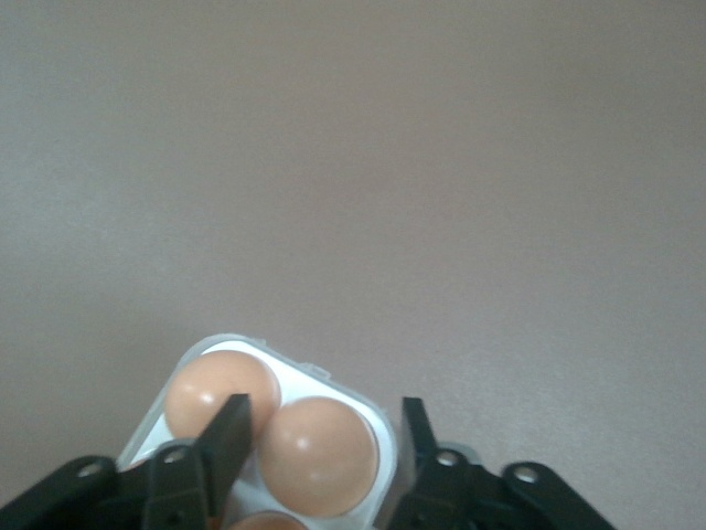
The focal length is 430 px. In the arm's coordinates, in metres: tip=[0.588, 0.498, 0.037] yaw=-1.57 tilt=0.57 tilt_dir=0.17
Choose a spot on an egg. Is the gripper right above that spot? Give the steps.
Egg: pixel (320, 454)
Where the gripper would land: (327, 422)
Offset right in the picture ~ 0.000 m
Offset up in the picture ~ -0.012 m
Picture right, in the arm's axes = (cos(yaw), sin(yaw)) = (cos(-1.57), sin(-1.57)) = (0.001, -1.000)
Picture up, in the arm's axes = (-sin(yaw), cos(yaw)) = (1.000, 0.001)
Move = offset right * picture right + offset up * picture up = 0.000 * (0.001, -1.000) + (-0.012) * (1.000, 0.001) = (-0.012, 0.000) m
New position = tip + move = (0.588, 0.498) + (-0.012, 0.000) = (0.576, 0.498) m
Length of the move = sqrt((-0.012)**2 + 0.000**2) = 0.012 m
Lined up (within 0.02 m)? 0.012 < 0.02, so yes
